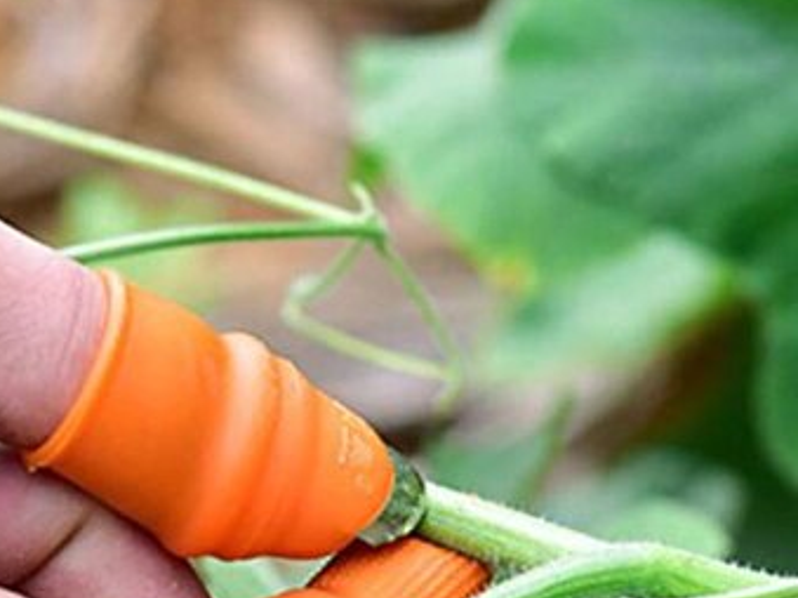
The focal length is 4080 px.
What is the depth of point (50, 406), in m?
0.493
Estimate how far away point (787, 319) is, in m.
0.879
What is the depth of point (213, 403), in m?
0.495
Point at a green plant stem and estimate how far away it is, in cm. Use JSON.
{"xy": [173, 168], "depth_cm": 62.5}
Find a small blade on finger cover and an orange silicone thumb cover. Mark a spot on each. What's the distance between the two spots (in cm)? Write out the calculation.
Small blade on finger cover: at (399, 505), depth ≈ 52.1 cm
Orange silicone thumb cover: at (213, 441), depth ≈ 49.5 cm
Offset across the image ≈ 2.5 cm
Depth offset = 52.1 - 49.5 = 2.6 cm
Total distance = √(offset across the image² + depth offset²) = √(2.5² + 2.6²) = 3.6 cm
